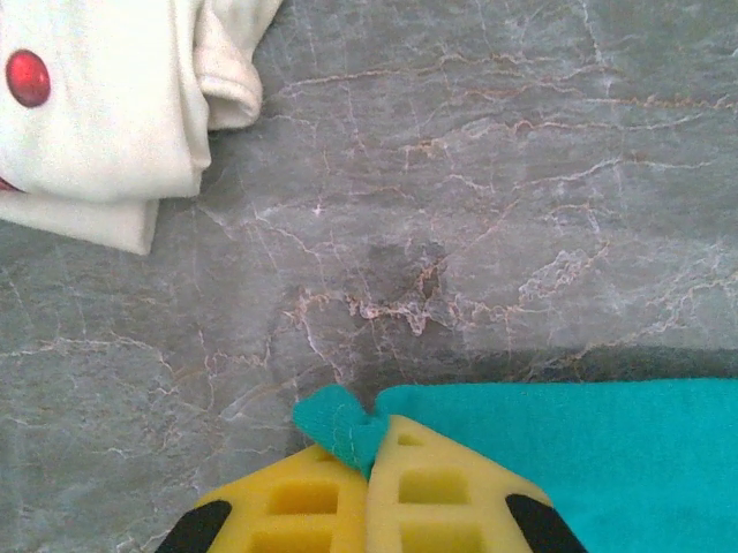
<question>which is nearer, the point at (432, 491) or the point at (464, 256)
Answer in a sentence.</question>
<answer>Between the point at (432, 491) and the point at (464, 256), the one that comes first in depth is the point at (432, 491).</answer>
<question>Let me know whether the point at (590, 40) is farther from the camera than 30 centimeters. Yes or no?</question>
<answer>no</answer>
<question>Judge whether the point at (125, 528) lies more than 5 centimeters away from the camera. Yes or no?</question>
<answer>yes</answer>
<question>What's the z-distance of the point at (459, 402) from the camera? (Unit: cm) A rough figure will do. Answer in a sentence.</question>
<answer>From the viewpoint of this photo, the point at (459, 402) is 11 centimeters away.</answer>
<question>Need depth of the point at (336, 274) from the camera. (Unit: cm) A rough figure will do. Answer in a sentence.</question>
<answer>Looking through the camera, the point at (336, 274) is about 13 centimeters away.</answer>
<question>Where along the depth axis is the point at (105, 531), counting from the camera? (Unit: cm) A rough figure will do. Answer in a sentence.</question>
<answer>The camera's distance to the point at (105, 531) comes out to 13 centimeters.</answer>
